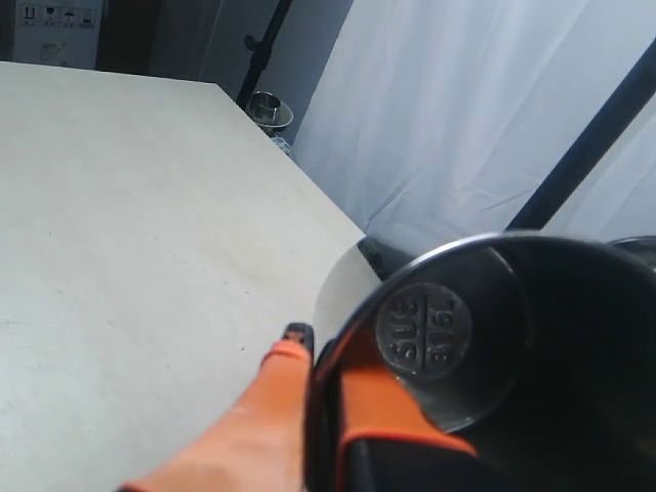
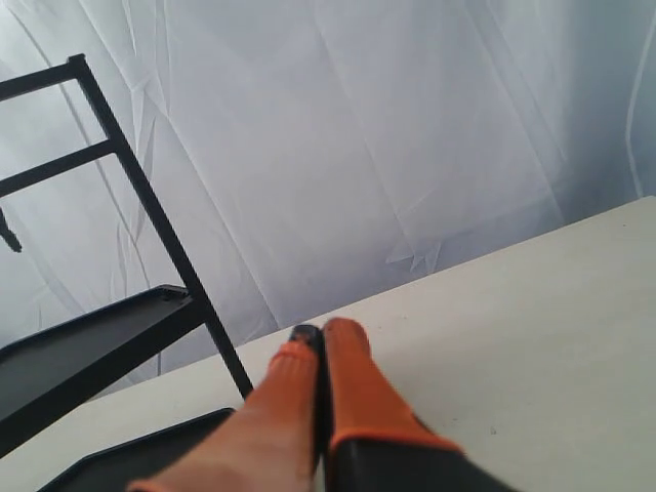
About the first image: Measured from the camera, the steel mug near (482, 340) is 14 centimetres away.
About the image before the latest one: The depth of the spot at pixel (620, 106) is 21 centimetres.
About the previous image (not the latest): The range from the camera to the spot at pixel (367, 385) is 9 centimetres.
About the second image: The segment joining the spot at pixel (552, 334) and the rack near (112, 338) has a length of 41 centimetres.
